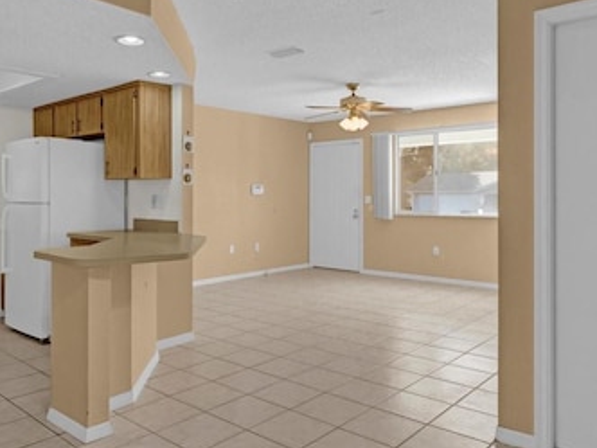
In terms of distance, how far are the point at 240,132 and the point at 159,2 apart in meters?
4.91

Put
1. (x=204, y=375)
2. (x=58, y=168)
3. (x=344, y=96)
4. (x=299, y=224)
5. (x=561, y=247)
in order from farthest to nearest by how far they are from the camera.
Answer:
(x=299, y=224), (x=344, y=96), (x=58, y=168), (x=204, y=375), (x=561, y=247)

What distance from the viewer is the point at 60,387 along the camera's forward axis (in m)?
2.93

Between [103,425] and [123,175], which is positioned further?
[123,175]

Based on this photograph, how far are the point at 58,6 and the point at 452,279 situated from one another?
245 inches

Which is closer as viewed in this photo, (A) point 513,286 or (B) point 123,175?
(A) point 513,286

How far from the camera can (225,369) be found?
12.6 feet

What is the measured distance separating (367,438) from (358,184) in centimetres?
584

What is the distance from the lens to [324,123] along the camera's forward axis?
8.63 m

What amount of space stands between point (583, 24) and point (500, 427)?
2036 millimetres

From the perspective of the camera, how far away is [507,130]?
2635 millimetres

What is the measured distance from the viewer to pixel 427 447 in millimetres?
2715

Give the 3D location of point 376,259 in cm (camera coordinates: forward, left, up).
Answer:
(821, -122, -55)

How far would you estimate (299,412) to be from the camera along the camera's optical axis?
3.12 metres

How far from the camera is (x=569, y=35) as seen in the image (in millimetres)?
2482

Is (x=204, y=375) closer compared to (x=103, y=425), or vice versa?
(x=103, y=425)

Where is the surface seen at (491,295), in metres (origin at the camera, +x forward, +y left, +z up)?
(6.56, -2.40, -0.88)

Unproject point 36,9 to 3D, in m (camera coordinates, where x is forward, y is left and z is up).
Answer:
(2.54, 1.32, 1.08)

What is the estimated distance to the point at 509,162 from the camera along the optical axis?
8.65 ft

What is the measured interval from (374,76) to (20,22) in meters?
3.48

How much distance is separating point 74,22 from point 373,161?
5.88 meters

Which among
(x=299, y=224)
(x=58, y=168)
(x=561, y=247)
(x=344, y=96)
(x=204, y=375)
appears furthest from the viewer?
(x=299, y=224)

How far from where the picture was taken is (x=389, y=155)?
7.89 meters
